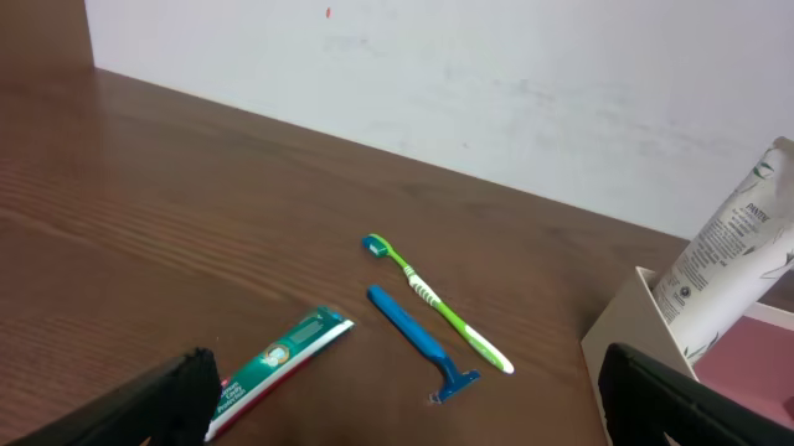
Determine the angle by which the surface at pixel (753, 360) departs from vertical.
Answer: approx. 2 degrees
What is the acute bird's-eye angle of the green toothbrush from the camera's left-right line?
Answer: approx. 58 degrees
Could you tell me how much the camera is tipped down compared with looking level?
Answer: approx. 32 degrees
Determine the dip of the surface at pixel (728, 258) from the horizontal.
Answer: approx. 80 degrees
